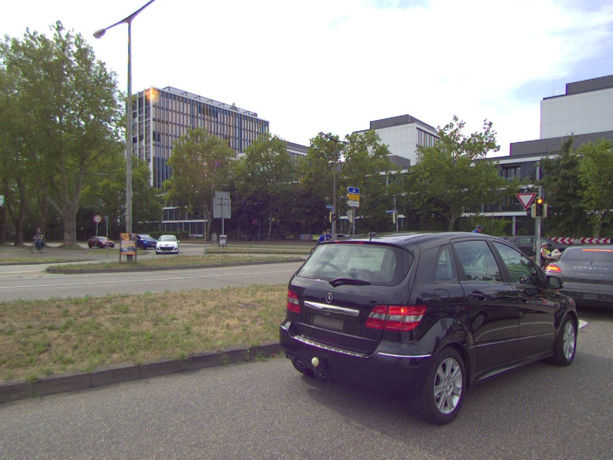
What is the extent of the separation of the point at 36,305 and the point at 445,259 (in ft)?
18.9

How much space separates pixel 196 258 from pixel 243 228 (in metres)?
41.3

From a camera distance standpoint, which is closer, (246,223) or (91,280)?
(91,280)

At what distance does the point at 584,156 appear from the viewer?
3702cm

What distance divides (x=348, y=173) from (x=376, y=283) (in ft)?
144

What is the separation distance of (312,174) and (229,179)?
63.6 ft

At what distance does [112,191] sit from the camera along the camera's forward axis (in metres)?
69.0

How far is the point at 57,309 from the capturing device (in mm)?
5842

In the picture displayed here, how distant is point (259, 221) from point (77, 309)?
5277 centimetres

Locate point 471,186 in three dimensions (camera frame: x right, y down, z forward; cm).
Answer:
(1620, -408, 4232)

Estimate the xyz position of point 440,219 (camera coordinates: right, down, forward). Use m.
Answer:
(15.01, -1.09, 48.18)

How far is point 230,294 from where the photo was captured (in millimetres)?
7846

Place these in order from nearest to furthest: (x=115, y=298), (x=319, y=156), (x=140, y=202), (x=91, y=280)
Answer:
(x=115, y=298) → (x=91, y=280) → (x=319, y=156) → (x=140, y=202)

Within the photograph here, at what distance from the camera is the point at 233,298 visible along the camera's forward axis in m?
7.63

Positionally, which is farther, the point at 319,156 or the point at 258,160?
the point at 258,160

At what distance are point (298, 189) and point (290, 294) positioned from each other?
49.7 metres

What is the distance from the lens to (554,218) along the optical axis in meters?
40.7

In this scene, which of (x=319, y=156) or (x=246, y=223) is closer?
(x=319, y=156)

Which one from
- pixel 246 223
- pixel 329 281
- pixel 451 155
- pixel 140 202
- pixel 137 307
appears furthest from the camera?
pixel 140 202

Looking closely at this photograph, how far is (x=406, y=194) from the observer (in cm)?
4607

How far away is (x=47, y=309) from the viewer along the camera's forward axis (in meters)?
5.75

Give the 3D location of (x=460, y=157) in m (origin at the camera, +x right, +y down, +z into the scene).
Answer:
(16.94, -7.75, 47.72)

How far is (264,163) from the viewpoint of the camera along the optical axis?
53.7 m
